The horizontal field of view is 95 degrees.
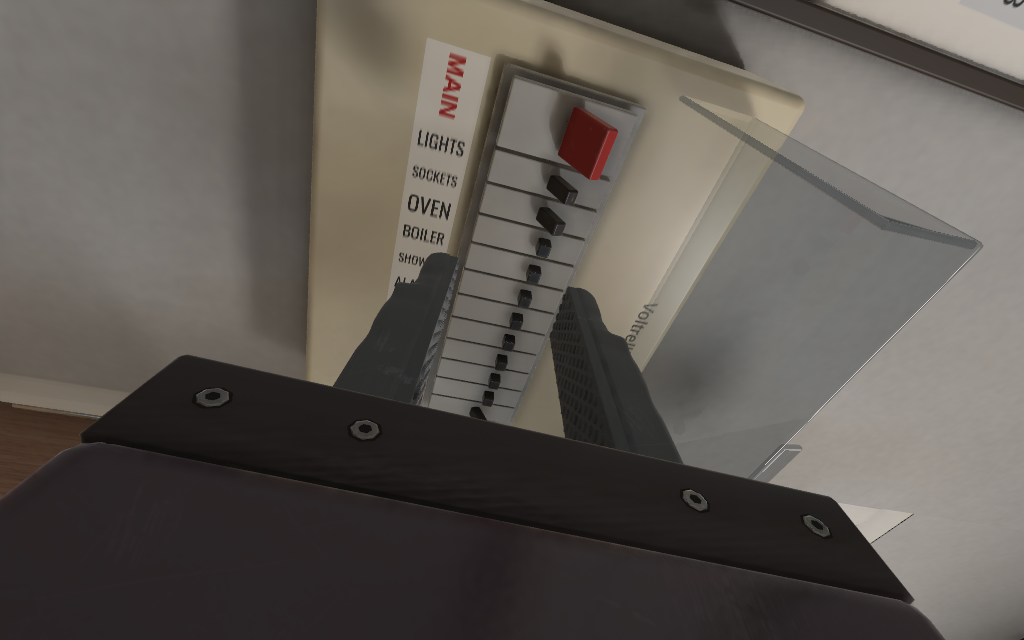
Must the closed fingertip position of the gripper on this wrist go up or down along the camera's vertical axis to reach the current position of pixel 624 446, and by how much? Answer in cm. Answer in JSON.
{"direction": "down", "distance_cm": 3.5}

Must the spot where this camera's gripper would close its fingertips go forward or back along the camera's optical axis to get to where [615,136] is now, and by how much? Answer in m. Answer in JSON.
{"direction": "forward", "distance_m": 0.024}

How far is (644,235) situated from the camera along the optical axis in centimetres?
28.0

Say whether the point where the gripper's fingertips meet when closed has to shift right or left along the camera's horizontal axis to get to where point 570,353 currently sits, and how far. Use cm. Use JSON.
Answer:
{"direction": "right", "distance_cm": 2.1}

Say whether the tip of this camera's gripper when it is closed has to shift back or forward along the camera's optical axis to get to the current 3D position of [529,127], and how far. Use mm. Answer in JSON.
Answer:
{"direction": "forward", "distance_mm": 43}

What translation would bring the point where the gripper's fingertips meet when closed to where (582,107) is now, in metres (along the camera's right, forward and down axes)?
(0.036, 0.039, -0.092)

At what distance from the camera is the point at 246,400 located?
6.6cm

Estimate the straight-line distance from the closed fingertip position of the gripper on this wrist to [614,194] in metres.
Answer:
0.116

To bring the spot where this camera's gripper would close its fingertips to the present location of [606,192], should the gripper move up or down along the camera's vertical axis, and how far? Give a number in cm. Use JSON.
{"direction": "up", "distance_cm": 6.1}

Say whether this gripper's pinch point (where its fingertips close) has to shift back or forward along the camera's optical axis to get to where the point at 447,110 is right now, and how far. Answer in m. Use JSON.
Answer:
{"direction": "forward", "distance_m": 0.049}

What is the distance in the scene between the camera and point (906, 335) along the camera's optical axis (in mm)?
432

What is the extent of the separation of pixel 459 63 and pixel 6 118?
305mm

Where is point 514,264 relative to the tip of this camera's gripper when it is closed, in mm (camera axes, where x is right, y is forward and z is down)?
(4, 90, -24)

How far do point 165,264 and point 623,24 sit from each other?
1.209 ft

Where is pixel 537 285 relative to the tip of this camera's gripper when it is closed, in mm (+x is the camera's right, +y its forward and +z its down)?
(18, 100, -13)

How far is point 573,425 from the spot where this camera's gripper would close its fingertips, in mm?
69

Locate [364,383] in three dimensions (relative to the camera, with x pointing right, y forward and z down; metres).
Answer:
(-0.029, 0.093, 0.013)

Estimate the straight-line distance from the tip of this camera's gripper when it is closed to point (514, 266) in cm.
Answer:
9.4

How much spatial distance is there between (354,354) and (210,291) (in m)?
0.352

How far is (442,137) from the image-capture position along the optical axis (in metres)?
0.242
